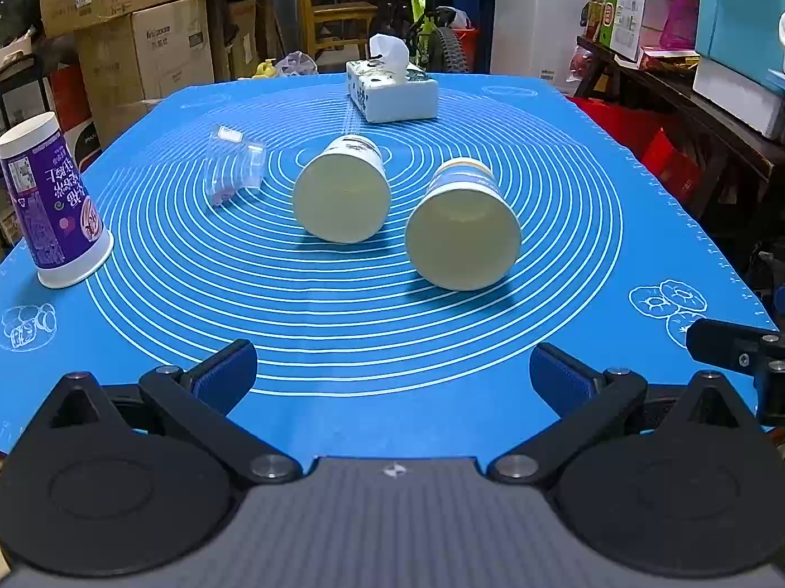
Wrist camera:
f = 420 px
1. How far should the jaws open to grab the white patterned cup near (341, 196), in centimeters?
around 6.8 centimeters
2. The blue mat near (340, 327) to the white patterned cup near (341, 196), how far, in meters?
around 0.092 meters
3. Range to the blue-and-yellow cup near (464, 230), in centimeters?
around 23.8 centimeters
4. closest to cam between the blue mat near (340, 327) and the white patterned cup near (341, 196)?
the blue mat
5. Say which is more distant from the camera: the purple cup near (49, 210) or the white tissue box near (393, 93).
the white tissue box
